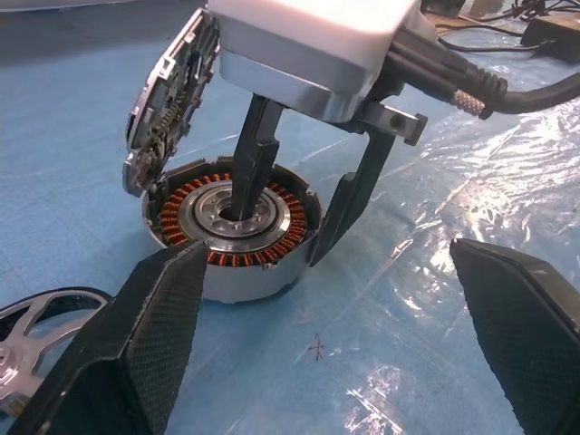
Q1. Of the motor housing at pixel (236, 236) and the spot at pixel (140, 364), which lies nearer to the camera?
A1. The spot at pixel (140, 364)

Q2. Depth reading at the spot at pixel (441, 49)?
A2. 95 millimetres

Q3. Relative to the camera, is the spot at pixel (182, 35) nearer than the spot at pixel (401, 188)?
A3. Yes

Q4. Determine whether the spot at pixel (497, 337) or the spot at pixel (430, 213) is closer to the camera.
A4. The spot at pixel (497, 337)

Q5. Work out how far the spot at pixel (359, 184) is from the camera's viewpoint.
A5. 163 millimetres

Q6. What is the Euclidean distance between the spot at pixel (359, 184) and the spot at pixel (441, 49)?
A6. 75 millimetres

